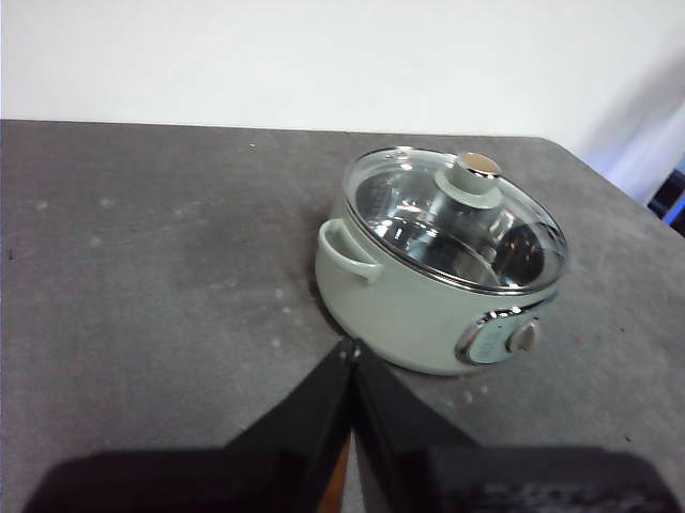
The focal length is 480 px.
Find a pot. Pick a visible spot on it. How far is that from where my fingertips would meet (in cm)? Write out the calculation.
Where the fingertips would meet: at (350, 355), depth ≈ 13.3 cm
Pot: at (412, 305), depth ≈ 42.3 cm
Ahead = object depth - fingertip depth = 42.3 - 13.3 = 29.0 cm
Right of the fingertips ≈ 5.4 cm
Down from the fingertips ≈ 1.5 cm
Total distance = √(ahead² + right² + down²) = √(29.0² + 5.4² + 1.5²) = 29.5 cm
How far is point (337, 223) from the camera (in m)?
0.455
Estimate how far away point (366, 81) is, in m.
0.852
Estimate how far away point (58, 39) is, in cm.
61.1
